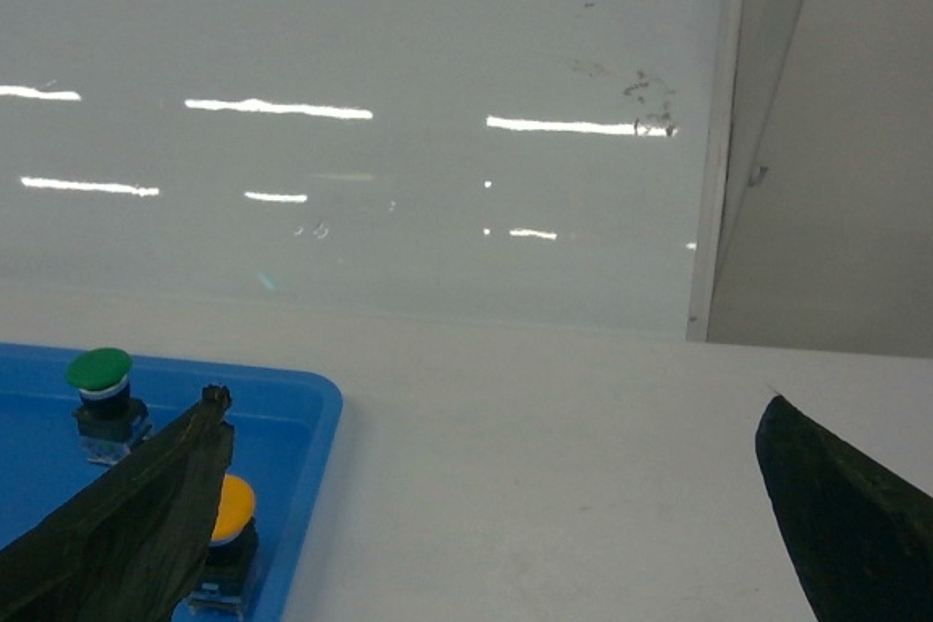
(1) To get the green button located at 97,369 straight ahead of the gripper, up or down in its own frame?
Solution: down
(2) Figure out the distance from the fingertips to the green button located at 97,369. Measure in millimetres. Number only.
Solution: 375
